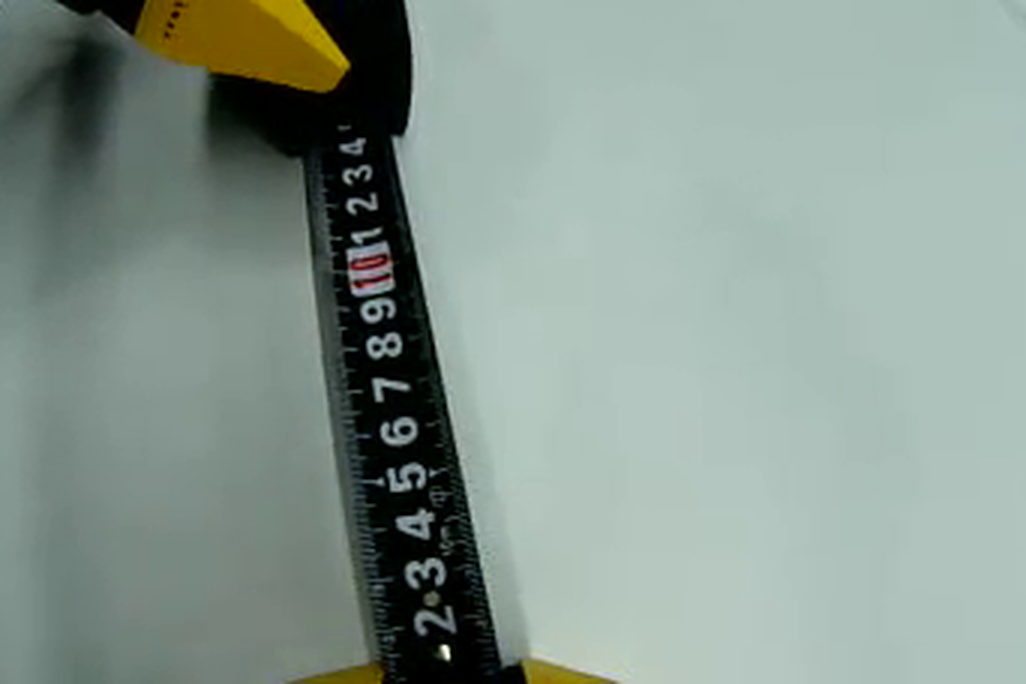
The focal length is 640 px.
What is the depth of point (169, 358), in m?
0.151
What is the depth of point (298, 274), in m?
0.158
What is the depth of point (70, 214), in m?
0.171
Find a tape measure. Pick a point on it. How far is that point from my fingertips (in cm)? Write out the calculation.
Where the fingertips would meet: at (468, 644), depth ≈ 12.5 cm
Tape measure: at (409, 523), depth ≈ 11.4 cm
Forward = object depth - fingertip depth = 11.4 - 12.5 = -1.1 cm
Right of the fingertips ≈ -1.1 cm
Down from the fingertips ≈ -3.1 cm
Total distance = √(forward² + right² + down²) = √((-1.1)² + (-1.1)² + (-3.1)²) = 3.5 cm
